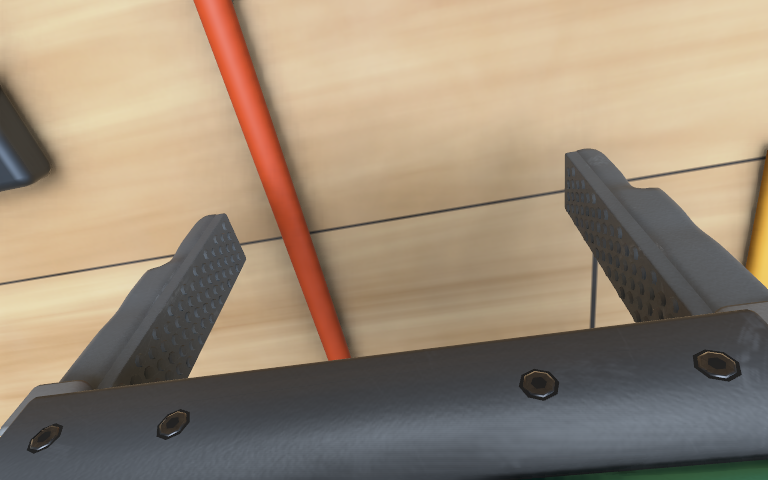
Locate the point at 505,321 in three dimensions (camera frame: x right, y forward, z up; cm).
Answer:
(6.1, 23.0, -4.1)

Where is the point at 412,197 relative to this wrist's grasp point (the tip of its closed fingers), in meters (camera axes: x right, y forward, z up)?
(0.009, 0.042, 0.008)

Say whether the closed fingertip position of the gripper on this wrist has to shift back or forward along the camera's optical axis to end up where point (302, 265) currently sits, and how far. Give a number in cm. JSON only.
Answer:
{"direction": "forward", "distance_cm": 4.9}

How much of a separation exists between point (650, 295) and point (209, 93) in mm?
160

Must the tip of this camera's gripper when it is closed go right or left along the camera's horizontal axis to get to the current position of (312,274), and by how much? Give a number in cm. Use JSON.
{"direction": "left", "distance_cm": 3.5}

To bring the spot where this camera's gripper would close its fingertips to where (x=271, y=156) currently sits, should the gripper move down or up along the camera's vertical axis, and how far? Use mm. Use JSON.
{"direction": "up", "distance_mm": 22}

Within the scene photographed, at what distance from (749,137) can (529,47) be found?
95 mm

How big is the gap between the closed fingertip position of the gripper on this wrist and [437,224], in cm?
5.3

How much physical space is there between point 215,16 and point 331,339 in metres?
0.147

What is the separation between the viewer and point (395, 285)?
0.723ft

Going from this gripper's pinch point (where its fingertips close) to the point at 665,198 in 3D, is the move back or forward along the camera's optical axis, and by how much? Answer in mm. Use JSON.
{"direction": "back", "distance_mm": 45}

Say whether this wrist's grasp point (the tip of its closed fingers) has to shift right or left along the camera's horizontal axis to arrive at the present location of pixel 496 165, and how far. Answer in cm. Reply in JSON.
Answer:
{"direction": "right", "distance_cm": 4.3}

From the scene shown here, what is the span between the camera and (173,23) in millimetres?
161

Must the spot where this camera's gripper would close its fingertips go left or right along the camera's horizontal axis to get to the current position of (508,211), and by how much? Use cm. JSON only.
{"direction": "right", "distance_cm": 5.1}

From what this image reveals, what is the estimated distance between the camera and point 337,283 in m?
0.221

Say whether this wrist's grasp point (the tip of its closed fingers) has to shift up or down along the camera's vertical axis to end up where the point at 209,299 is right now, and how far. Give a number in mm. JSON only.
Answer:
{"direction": "down", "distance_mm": 28}

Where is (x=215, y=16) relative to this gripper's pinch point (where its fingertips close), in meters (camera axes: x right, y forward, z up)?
(-0.058, -0.004, 0.063)

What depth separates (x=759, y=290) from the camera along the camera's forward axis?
0.079 m

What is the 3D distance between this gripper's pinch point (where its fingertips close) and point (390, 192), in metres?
0.042

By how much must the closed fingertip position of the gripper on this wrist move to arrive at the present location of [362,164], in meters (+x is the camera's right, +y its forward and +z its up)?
(-0.012, 0.035, 0.021)
